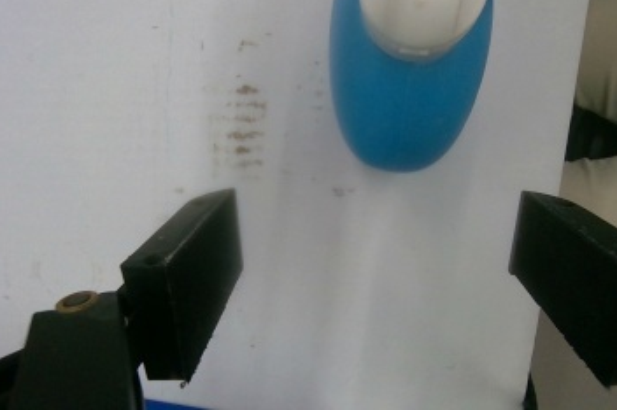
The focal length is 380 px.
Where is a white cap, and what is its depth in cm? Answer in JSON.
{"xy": [419, 20], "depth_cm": 9.3}
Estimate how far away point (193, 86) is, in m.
0.288
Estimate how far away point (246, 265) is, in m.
0.303
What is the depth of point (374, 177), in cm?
28.7
